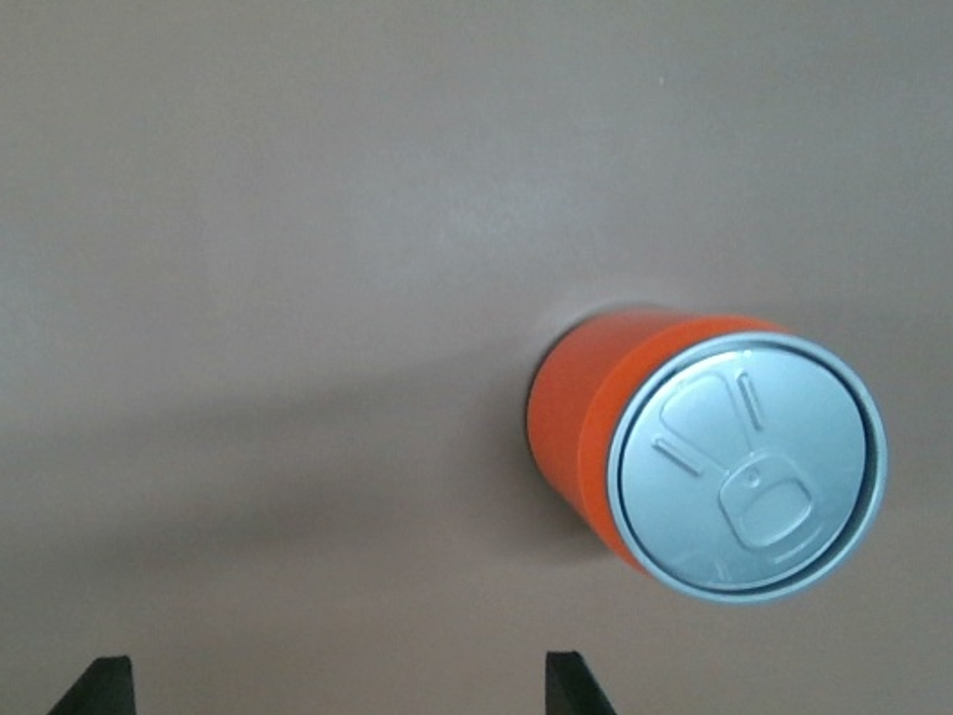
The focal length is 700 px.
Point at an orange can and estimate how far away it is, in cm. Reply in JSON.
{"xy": [713, 443], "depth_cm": 40.7}
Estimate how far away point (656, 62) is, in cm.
56.5
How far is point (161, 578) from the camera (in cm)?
64.0
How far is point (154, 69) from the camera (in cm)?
57.1
